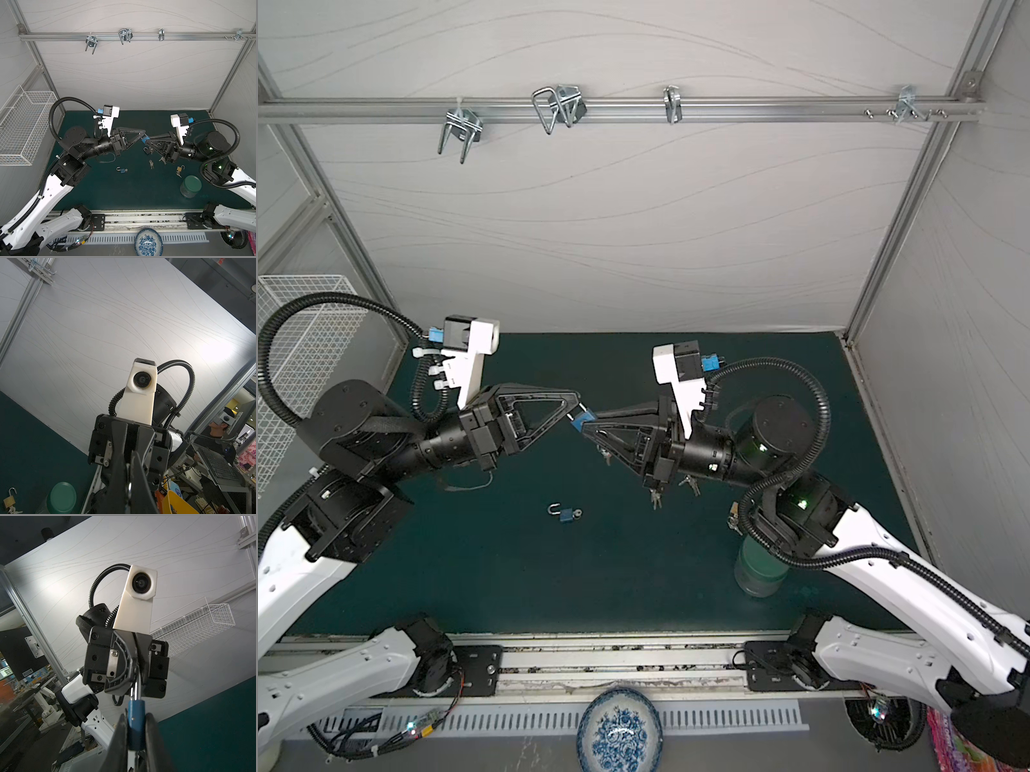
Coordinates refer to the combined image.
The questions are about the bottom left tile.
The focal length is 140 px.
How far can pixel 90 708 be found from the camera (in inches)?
18.89

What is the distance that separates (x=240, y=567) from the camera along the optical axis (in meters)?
0.611

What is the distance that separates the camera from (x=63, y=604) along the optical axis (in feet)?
2.222

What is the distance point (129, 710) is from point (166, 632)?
617 mm

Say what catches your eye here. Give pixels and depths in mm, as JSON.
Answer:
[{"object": "silver shackle", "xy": [135, 691], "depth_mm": 95}]

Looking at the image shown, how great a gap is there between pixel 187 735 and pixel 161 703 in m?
0.184

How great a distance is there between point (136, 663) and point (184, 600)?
64.2cm

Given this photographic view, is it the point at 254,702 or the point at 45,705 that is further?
the point at 45,705

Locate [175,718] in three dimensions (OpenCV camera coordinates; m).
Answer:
(0.233, 0.340, 0.703)

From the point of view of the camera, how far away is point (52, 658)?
0.717 m

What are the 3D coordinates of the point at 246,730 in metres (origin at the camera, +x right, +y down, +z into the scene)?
(0.423, 0.288, 0.494)

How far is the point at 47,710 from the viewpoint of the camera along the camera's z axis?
4.086 ft

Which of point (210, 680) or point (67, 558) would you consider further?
point (210, 680)

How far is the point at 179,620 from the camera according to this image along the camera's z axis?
2.161 ft

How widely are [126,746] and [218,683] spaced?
81.6cm

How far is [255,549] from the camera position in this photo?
1.872 ft

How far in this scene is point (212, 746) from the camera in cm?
50.9

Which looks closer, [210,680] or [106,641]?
[106,641]
